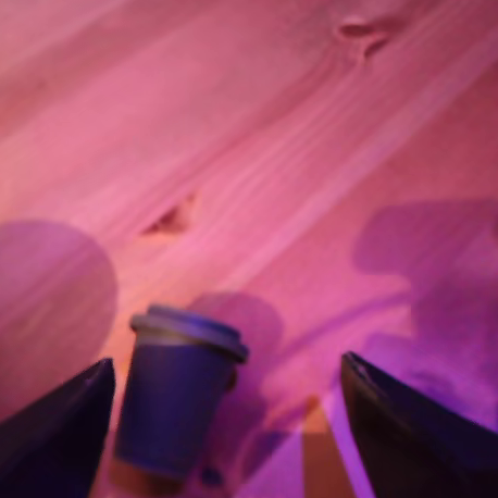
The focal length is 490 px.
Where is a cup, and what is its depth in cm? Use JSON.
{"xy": [186, 355], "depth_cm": 12.9}
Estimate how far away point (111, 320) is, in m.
0.172
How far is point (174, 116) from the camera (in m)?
0.228
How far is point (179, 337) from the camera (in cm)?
12.9
